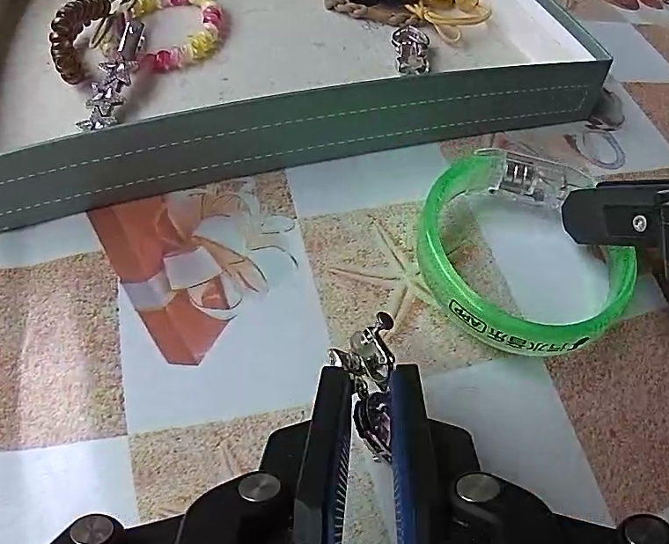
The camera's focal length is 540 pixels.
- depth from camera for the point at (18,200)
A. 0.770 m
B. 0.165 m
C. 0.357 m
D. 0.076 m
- B
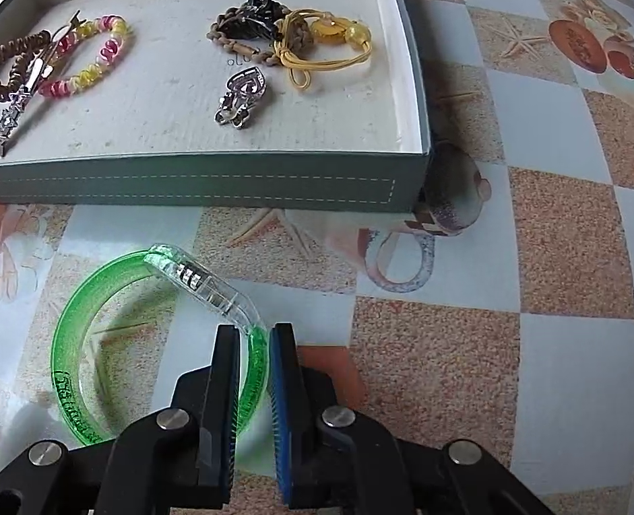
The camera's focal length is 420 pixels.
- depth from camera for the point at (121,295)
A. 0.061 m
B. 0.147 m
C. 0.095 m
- B
